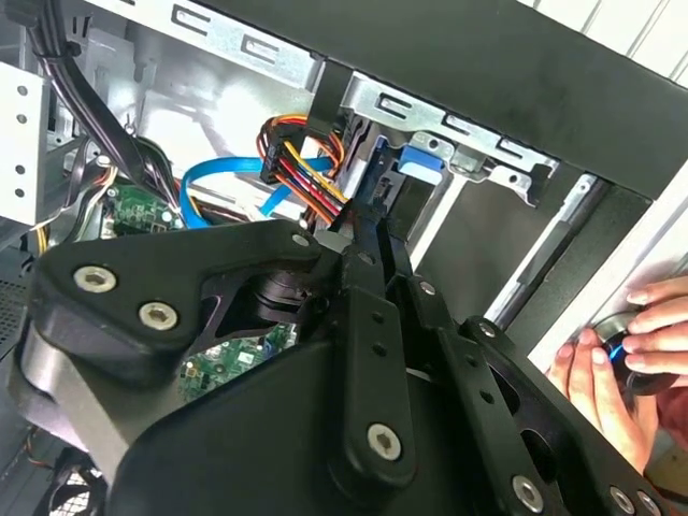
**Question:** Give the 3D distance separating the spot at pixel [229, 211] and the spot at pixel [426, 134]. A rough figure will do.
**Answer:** Roughly 171mm.

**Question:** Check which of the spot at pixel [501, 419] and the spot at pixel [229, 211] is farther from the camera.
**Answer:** The spot at pixel [229, 211].

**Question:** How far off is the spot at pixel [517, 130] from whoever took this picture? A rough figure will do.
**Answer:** Roughly 144mm.

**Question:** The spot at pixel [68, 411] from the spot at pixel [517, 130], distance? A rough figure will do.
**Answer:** Roughly 146mm.

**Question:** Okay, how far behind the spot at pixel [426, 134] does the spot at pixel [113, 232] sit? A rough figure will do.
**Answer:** Roughly 168mm.

